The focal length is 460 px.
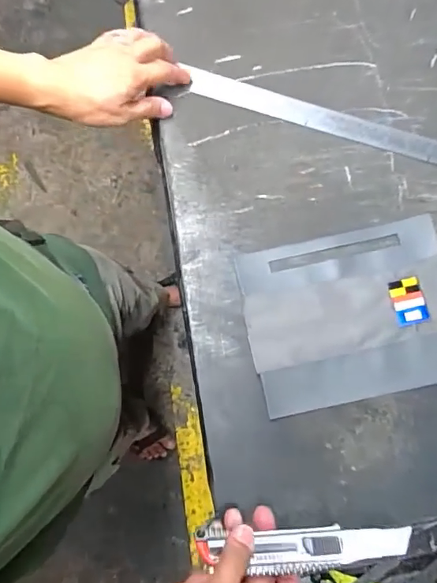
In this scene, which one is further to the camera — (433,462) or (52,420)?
(433,462)

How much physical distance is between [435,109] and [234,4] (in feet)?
0.905

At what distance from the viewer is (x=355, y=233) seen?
513 millimetres

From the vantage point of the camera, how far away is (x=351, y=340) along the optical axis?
48.1 cm

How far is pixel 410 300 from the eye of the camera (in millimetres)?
490

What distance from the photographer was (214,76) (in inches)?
22.07

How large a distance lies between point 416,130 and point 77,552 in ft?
3.933

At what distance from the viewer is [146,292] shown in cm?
87.9

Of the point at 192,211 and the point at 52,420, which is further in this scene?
the point at 192,211

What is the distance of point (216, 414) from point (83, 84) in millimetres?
361

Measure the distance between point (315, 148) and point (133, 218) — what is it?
994 mm

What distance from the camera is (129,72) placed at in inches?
19.03

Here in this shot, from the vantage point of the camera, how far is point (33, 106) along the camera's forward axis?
1.460 feet

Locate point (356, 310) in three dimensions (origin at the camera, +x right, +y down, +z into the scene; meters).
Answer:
(0.147, 0.021, 0.490)

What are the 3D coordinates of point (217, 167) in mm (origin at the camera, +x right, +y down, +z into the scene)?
(-1, -141, 529)

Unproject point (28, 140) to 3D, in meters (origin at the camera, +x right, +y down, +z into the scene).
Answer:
(-0.619, -0.490, 1.491)

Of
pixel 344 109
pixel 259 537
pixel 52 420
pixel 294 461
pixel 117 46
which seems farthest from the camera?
pixel 344 109

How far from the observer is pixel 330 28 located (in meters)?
0.586

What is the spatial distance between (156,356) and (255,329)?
91.6cm

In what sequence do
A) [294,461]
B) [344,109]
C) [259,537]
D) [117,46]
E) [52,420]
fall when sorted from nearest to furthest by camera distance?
[52,420] < [259,537] < [294,461] < [117,46] < [344,109]

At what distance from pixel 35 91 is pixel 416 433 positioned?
501 millimetres

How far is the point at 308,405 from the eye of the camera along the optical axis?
0.465m

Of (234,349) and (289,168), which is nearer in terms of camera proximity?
(234,349)
